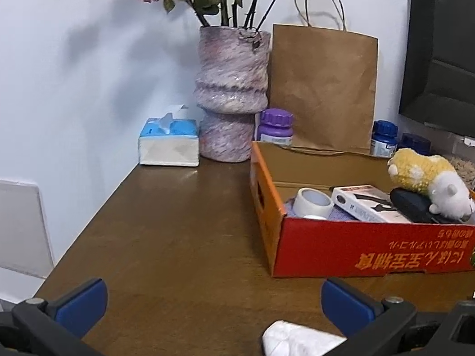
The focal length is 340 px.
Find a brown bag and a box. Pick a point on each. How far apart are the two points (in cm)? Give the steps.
Brown bag: at (323, 73), depth: about 55.4 cm
Box: at (168, 141), depth: about 55.1 cm
Difference in the image plane: about 30.3 cm
Depth difference = 55.4 - 55.1 = 0.3 cm
Straight-line distance = sqrt(difference in the image plane^2 + depth difference^2) = sqrt(30.3^2 + 0.3^2) = 30.3 cm
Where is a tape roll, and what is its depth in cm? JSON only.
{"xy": [310, 203], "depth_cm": 40.7}
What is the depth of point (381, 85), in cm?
61.2
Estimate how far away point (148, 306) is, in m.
0.280
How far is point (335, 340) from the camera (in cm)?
23.6
